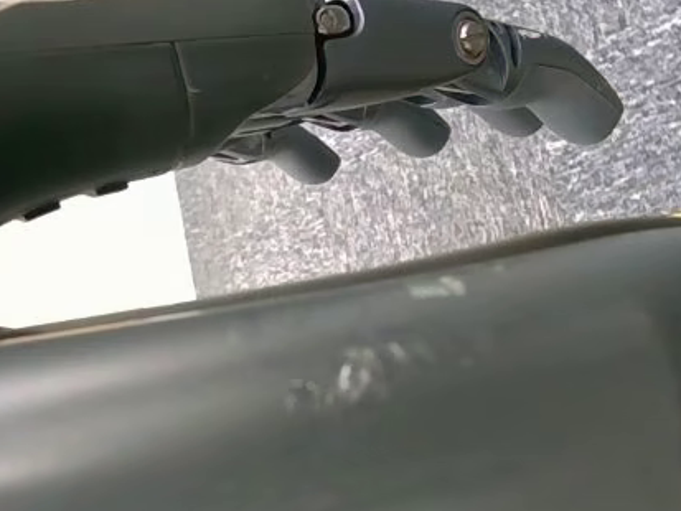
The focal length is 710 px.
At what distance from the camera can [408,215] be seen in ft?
3.386

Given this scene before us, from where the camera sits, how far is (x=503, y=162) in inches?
34.14

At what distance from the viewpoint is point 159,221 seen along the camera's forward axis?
4.979 feet

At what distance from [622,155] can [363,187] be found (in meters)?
0.487

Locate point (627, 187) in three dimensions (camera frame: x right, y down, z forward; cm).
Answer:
(29.5, -7.0, 71.1)

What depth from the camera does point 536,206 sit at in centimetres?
82.2

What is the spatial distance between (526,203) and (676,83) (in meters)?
0.223

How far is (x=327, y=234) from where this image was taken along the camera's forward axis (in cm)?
123.0

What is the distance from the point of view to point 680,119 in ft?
2.163

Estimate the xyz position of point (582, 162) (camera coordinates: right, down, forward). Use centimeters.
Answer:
(26.4, -10.1, 76.1)

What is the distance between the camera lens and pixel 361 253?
1142 millimetres

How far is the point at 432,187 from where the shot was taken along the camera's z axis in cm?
98.6

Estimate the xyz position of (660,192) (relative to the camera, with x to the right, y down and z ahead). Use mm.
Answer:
(315, -63, 679)

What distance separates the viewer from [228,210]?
1583mm
